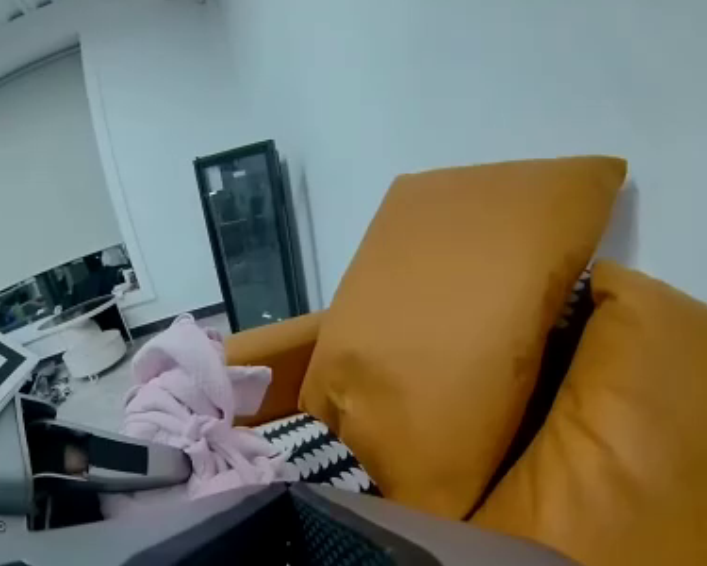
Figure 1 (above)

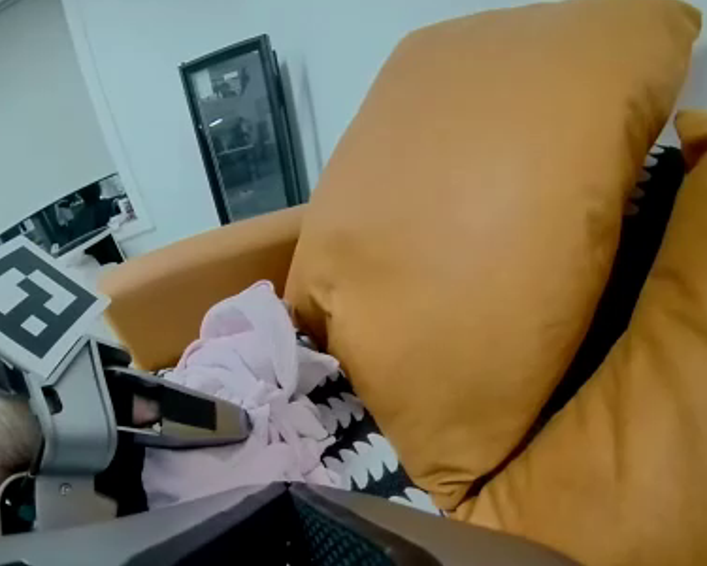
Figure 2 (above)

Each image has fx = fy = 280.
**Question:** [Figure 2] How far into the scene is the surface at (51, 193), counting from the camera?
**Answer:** 57.7 inches

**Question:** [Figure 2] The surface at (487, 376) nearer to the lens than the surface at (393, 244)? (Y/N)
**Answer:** Y

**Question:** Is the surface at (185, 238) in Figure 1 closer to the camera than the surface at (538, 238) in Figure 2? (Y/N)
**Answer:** N

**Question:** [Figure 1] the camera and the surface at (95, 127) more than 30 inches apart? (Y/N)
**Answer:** Y

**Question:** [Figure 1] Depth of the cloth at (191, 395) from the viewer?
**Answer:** 7.6 inches

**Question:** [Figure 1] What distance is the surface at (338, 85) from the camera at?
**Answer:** 33.3 inches

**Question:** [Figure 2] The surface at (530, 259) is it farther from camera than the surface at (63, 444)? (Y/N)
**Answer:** Y

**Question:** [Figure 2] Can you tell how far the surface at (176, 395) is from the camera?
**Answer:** 5.2 inches

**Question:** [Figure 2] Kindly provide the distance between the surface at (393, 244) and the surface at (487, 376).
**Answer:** 5.0 inches

